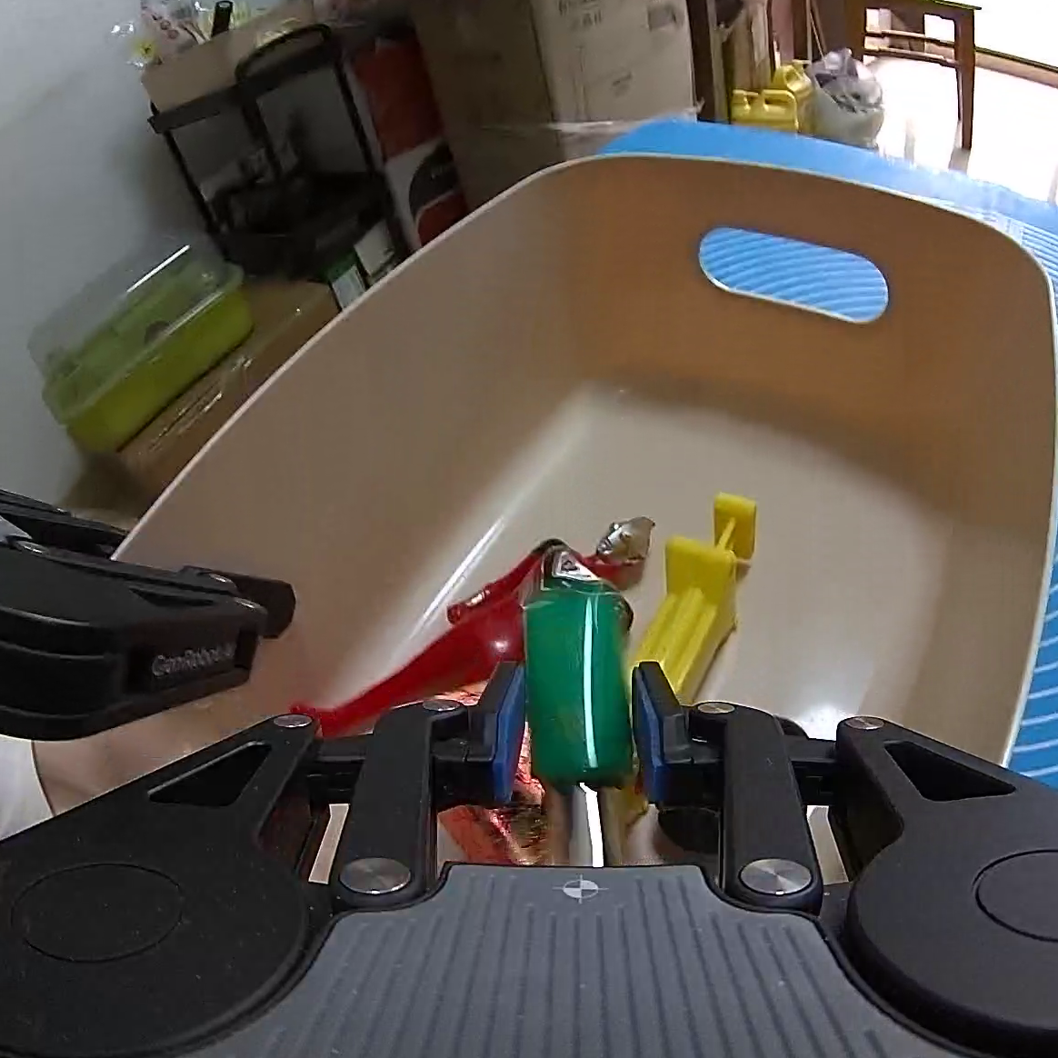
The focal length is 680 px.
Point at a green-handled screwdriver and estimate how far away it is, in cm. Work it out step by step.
Pixel: (580, 685)
Endpoints: (525, 670), (624, 668)
Size in the image = √((624 − 525)² + (670 − 668)²) = 99 px
Physical size ≈ 1.8 cm
Depth = focal length × physical size / size in the image = 680 × 1.8 / 99 = 12.4 cm
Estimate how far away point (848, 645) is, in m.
0.23
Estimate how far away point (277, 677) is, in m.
0.21
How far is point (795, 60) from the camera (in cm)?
132.1
